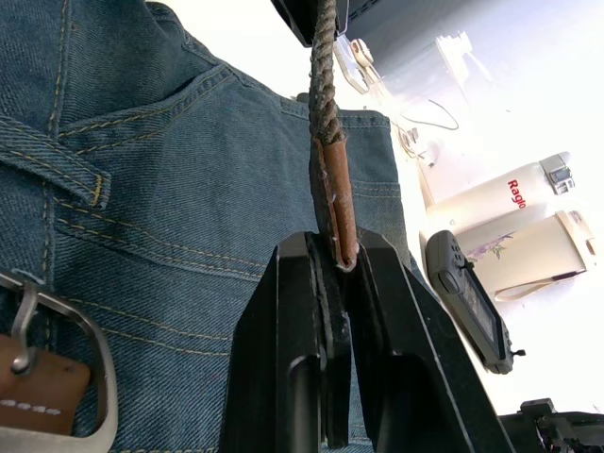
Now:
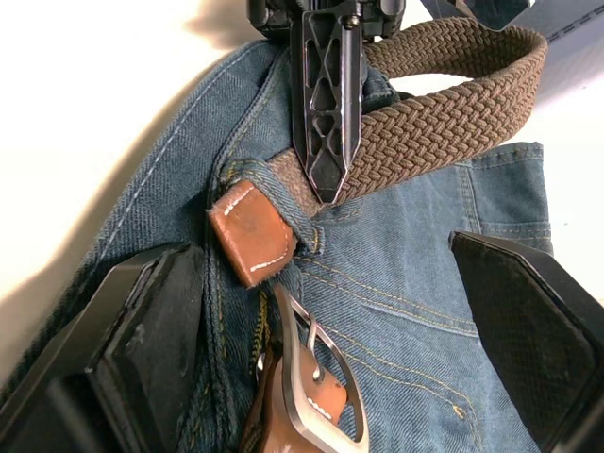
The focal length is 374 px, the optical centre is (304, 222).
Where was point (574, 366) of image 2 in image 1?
on the gripper
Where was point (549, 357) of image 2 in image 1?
on the gripper
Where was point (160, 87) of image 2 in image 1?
out of view
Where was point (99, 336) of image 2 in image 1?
on the gripper
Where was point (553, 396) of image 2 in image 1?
on the gripper
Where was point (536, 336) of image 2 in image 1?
on the gripper
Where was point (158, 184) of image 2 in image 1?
out of view
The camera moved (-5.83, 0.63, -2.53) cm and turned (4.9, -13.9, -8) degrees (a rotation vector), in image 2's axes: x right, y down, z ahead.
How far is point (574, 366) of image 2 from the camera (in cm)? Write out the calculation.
Match in image 1: it moves with the camera, so can't triangulate
Depth by eye ≈ 5.9 cm
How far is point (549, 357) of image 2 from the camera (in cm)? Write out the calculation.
Match in image 1: it moves with the camera, so can't triangulate
Depth by eye ≈ 6.5 cm
